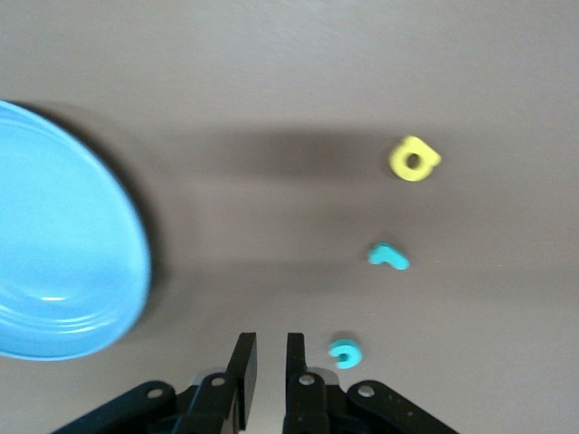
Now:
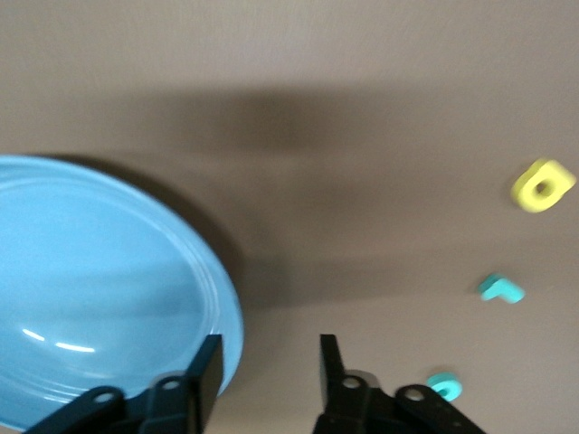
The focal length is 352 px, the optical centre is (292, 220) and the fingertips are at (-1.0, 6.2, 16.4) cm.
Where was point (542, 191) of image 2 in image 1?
[414, 164]
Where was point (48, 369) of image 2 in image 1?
out of view
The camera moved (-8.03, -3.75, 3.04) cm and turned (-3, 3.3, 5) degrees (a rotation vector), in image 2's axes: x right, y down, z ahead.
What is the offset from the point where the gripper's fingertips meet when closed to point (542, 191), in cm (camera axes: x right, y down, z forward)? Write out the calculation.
Match in image 1: (414, 164)
Lens distortion: small
Corrected for the turn = (414, 164) rotated by (3, -3.3, -5) degrees = (387, 137)
Parallax in x = 387 − 542 = -155 px
Pixels from centre = 387 − 292 = 95 px
Depth = (focal length × move right − pixels from centre × move ahead) ÷ parallax = (352 × (-8.03) − 95 × 3.04) ÷ (-155) = (-2826.56 − 288.8) ÷ (-155) = -3115.36 ÷ (-155) = 20.1 cm
Right of the camera ≈ 14.5 cm
Down from the camera ≈ -1.7 cm
Offset = (right, down, depth) − fingertips = (14.5, -1.7, 20.1) − (-1.0, 6.2, 16.4) = (15.5, -7.9, 3.7) cm
If I closed now, would that point be between the fingertips? no
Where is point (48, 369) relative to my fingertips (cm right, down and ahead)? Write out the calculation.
Match in image 1: out of view, so can't triangulate
Depth by eye ≈ 23.4 cm
Right of the camera ≈ -16.4 cm
Down from the camera ≈ 10.0 cm
Offset = (right, down, depth) − fingertips = (-16.4, 10.0, 23.4) − (-1.0, 6.2, 16.4) = (-15.4, 3.8, 7.0) cm
If I closed now, would that point be between the fingertips? no
